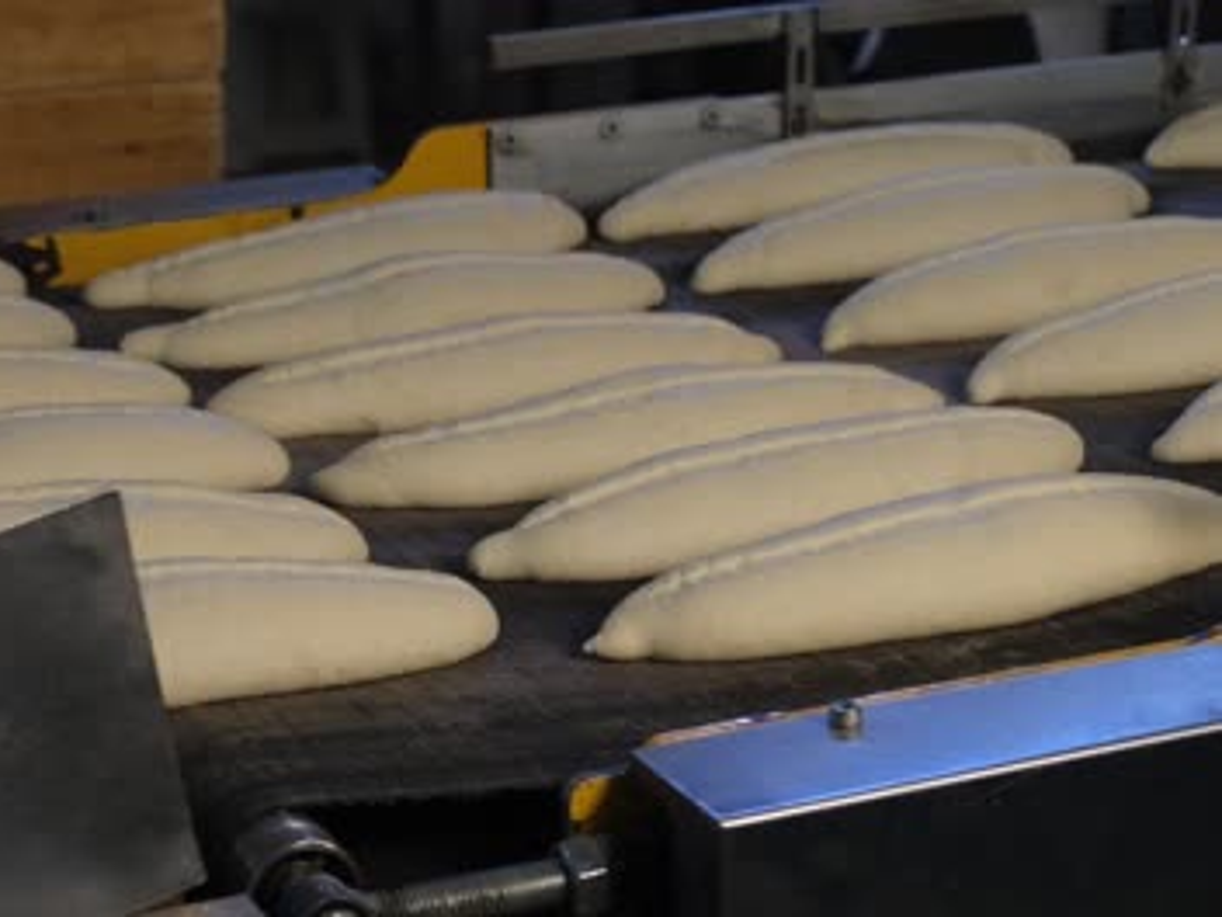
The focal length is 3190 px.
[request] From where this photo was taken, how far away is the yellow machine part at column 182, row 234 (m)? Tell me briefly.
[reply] Roughly 2.11 metres.
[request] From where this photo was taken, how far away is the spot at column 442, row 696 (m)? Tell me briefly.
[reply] Roughly 1.34 metres.
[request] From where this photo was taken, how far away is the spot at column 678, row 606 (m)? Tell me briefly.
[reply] Roughly 1.37 metres.
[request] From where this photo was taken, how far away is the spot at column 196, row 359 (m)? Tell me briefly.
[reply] Roughly 1.81 metres.
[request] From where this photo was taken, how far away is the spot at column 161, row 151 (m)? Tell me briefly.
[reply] Roughly 2.60 metres.
